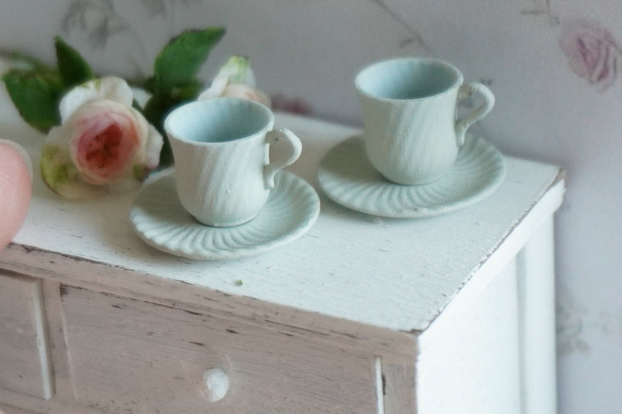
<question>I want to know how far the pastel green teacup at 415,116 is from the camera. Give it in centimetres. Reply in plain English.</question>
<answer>The range from the camera to the pastel green teacup at 415,116 is 12.7 cm.</answer>
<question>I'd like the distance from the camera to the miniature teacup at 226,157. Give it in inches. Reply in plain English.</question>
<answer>In this image, the depth of the miniature teacup at 226,157 is roughly 4.8 in.</answer>
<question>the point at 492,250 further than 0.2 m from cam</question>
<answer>No</answer>
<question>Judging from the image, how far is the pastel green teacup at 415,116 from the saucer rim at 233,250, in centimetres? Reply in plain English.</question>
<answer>The real-world distance between the pastel green teacup at 415,116 and the saucer rim at 233,250 is approximately 1.9 cm.</answer>
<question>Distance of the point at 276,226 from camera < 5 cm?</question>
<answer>No</answer>
